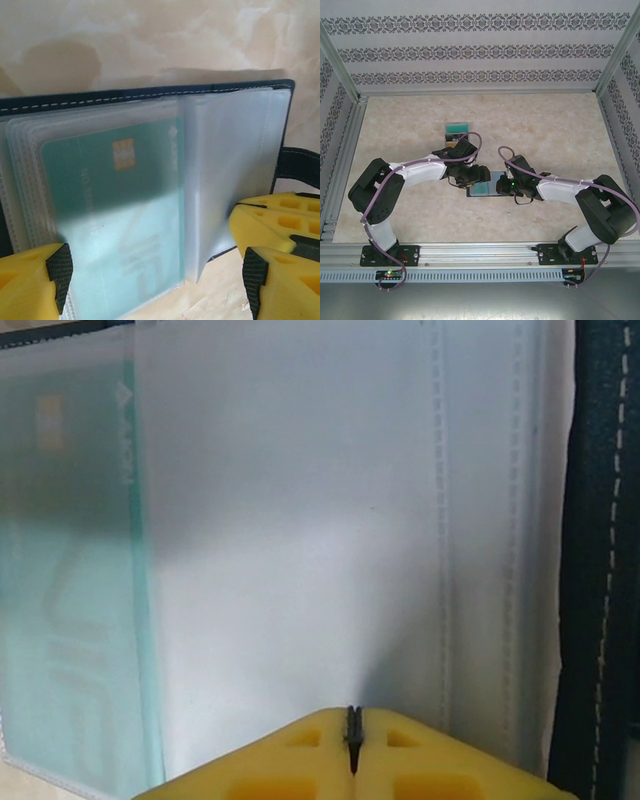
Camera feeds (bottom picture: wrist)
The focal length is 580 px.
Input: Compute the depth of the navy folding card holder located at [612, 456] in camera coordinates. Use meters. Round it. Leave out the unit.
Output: 0.07
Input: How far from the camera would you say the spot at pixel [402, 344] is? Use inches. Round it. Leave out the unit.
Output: 3
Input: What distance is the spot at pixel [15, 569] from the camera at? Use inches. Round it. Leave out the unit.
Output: 5
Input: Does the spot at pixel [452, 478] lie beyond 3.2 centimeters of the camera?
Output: yes
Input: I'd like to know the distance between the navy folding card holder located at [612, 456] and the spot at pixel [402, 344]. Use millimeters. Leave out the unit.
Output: 31
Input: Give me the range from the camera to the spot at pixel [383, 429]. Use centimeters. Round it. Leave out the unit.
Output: 8
